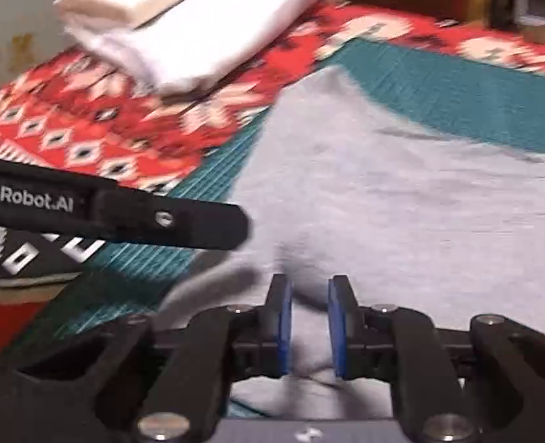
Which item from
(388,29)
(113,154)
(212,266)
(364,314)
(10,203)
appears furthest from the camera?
(388,29)

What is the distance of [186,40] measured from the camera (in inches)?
16.27

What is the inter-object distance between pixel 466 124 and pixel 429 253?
14.7 cm

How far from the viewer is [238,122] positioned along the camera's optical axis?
1.174 feet

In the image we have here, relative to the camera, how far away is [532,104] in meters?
0.333

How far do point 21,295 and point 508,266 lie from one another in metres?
0.259

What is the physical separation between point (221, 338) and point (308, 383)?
110 mm

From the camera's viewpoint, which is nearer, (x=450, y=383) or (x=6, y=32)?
(x=450, y=383)

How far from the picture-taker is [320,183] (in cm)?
26.5

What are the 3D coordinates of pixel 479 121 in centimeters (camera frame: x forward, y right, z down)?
(32.2, 14.9, -7.0)

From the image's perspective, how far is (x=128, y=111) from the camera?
0.390 meters

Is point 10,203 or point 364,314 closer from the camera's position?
point 364,314

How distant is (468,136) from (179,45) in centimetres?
25.9

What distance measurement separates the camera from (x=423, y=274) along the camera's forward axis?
210 millimetres

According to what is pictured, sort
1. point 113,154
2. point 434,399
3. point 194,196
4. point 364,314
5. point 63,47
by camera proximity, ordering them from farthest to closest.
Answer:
point 63,47 > point 113,154 > point 194,196 > point 364,314 > point 434,399

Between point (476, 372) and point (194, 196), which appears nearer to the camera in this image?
point (476, 372)

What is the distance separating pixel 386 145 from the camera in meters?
0.283

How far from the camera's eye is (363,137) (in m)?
0.288

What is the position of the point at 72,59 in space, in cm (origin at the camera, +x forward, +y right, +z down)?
(49.8, -23.2, -17.9)

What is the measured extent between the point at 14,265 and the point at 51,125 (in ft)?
0.559

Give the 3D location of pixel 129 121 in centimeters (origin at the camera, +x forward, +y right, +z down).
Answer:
(37.8, -11.8, -7.9)

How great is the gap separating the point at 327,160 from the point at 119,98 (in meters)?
0.228

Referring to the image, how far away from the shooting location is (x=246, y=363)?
90 mm
